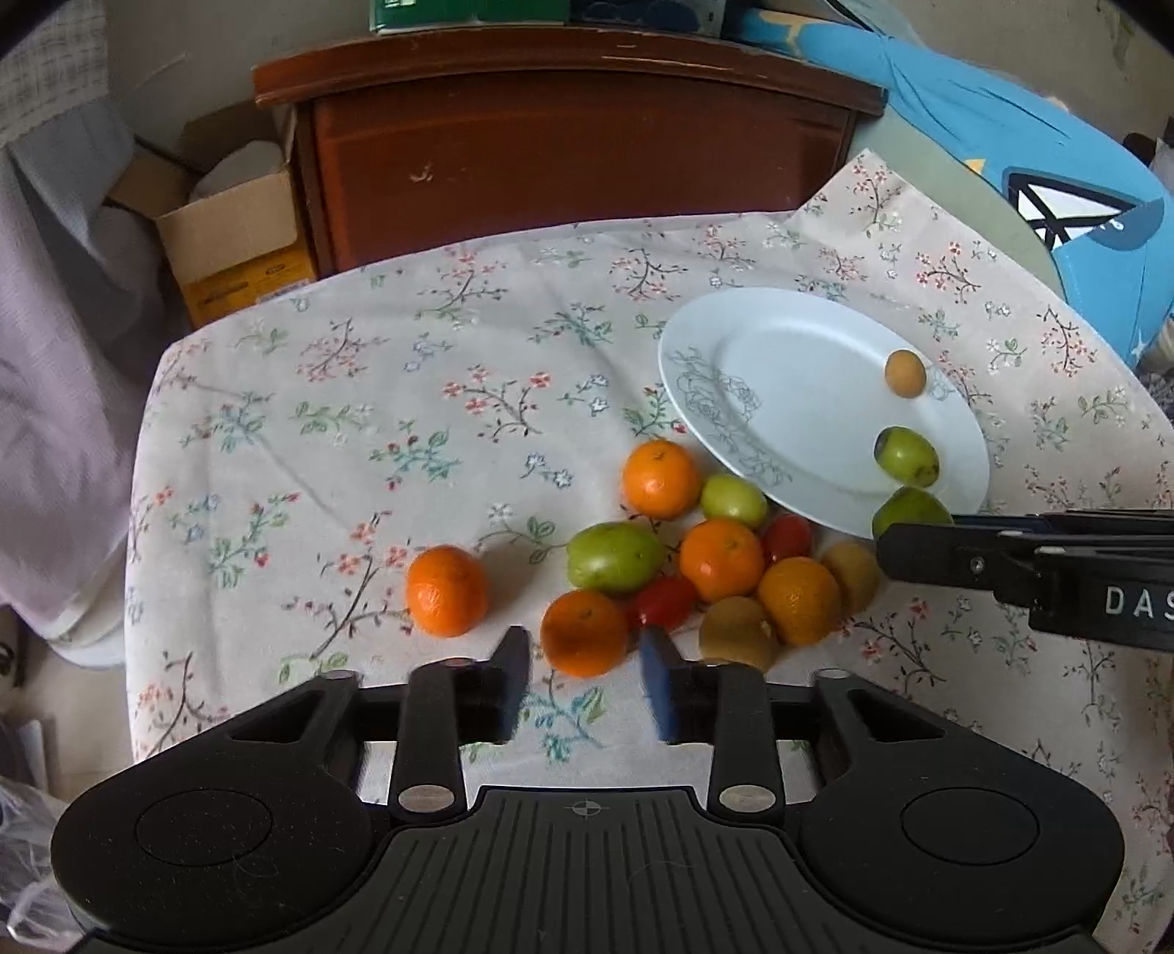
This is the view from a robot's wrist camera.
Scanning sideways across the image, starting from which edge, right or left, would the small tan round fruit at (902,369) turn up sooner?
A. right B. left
A
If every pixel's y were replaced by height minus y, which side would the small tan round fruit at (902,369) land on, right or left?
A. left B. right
B
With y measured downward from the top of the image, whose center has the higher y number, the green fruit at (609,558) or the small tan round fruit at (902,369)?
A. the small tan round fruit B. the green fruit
B
